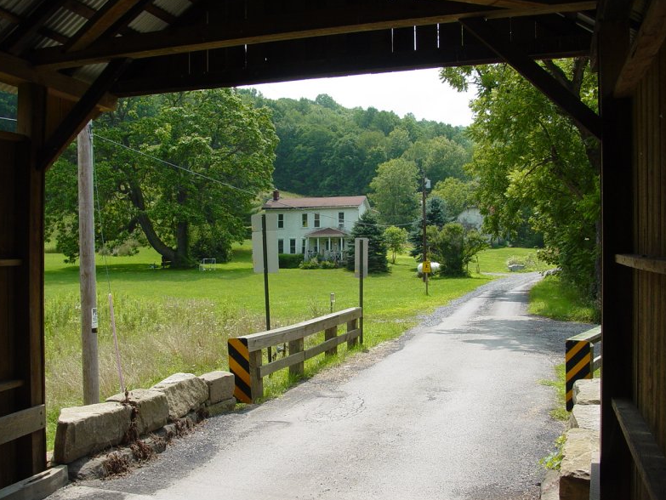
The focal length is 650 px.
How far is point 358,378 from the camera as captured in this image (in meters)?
11.5

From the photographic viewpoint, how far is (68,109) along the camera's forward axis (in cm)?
663

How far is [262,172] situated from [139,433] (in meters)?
48.8

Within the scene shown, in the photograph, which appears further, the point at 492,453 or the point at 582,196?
the point at 582,196

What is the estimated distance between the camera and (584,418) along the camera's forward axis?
6.17m

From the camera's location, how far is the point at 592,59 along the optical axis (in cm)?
535

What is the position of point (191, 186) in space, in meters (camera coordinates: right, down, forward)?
(-11.22, -5.04, 51.38)

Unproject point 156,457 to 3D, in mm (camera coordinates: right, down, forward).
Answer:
(-1887, 2218, 6889)

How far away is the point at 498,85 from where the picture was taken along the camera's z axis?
24.0m

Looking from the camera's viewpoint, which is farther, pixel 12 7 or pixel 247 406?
pixel 247 406

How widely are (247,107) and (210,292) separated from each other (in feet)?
79.7

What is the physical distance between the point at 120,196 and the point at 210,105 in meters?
10.3

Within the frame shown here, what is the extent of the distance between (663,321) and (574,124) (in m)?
21.1

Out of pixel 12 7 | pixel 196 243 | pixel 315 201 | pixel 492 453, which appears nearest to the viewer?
pixel 12 7

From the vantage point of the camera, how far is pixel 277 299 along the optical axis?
107 feet

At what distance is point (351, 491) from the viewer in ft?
19.6

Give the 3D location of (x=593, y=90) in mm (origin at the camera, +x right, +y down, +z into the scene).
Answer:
(9103, -5578, 22663)

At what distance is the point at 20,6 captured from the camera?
18.9 feet

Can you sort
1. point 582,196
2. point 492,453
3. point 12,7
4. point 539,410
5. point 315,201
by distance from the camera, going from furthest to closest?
point 315,201 → point 582,196 → point 539,410 → point 492,453 → point 12,7

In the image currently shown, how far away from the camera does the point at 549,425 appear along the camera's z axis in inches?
326

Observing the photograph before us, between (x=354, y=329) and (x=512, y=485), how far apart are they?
29.7 ft

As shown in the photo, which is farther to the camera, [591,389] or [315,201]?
[315,201]

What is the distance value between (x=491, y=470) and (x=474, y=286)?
125 ft
